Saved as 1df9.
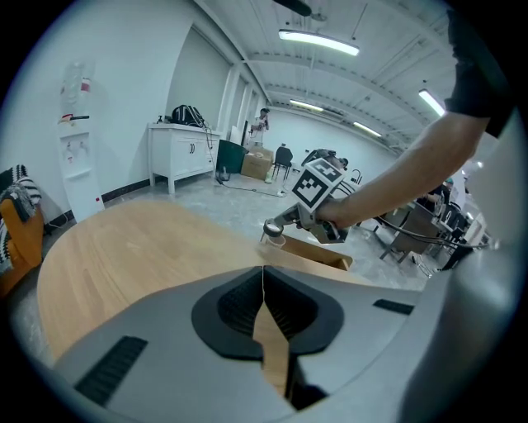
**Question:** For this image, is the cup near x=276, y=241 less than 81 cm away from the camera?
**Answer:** Yes.

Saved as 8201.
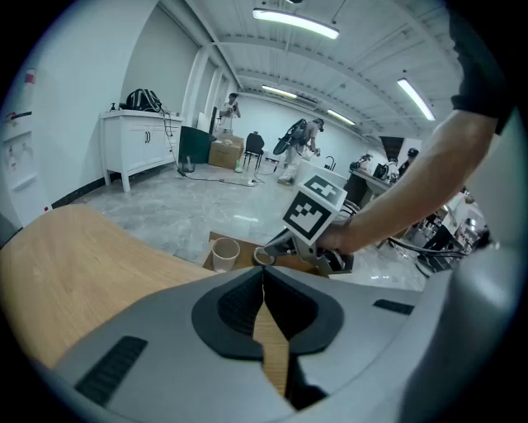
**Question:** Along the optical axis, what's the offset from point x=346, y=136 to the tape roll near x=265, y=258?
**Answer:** -406.7 cm.

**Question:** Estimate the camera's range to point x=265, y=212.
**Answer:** 132.1 cm.

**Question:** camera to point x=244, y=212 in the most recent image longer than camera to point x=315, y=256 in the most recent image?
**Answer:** Yes.

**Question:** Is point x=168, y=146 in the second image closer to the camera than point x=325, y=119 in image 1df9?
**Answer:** Yes.

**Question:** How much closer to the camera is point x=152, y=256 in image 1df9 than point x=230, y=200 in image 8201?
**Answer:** 113.9 cm.

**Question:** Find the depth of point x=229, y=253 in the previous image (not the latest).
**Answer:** 28.7 cm.

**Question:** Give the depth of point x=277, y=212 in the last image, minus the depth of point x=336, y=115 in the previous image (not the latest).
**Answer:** -229.0 cm.

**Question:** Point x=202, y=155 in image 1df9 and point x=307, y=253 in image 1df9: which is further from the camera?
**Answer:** Point x=202, y=155 in image 1df9.

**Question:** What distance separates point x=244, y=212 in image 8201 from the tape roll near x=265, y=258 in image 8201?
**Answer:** 94.7 cm.

